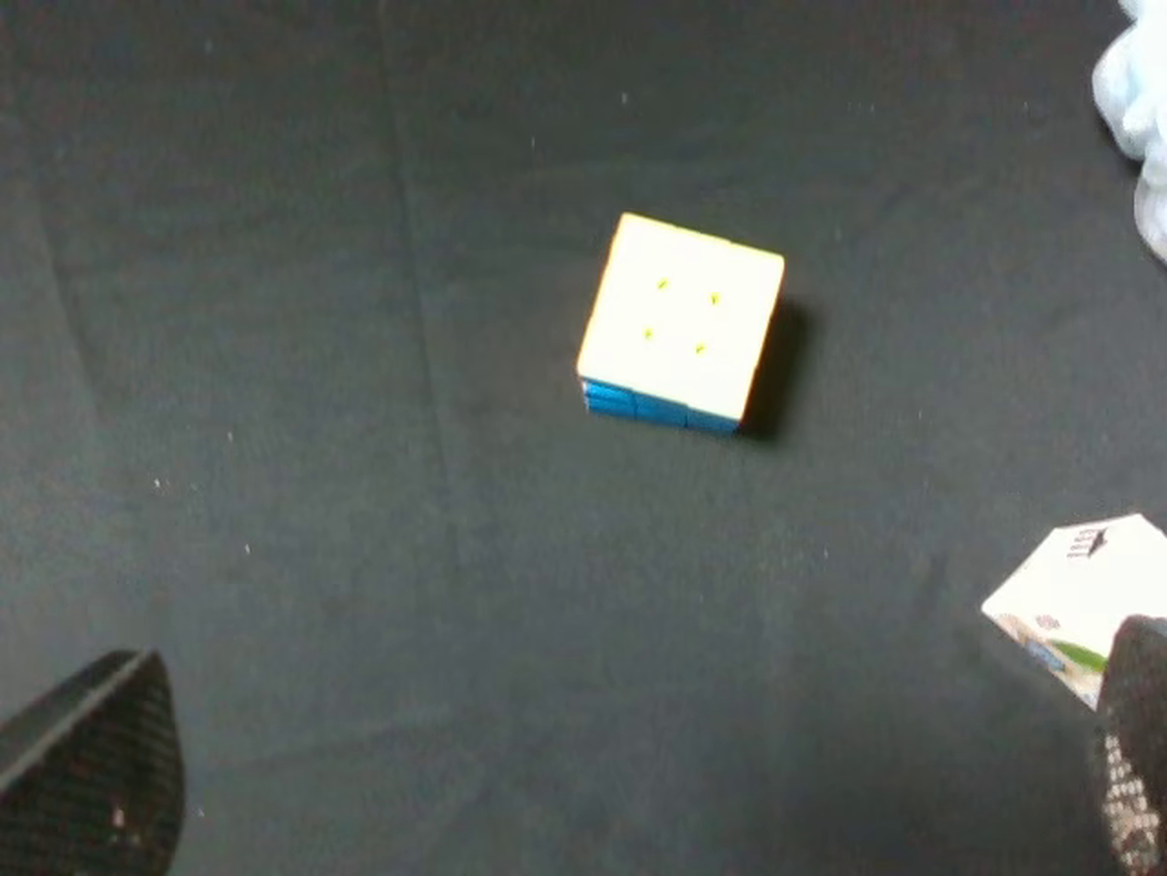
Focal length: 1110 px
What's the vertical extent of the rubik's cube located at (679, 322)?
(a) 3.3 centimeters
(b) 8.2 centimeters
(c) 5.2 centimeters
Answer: c
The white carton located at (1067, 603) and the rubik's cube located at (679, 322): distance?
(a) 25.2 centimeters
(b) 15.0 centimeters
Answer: b
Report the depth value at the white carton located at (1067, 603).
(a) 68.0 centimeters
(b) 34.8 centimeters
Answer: b
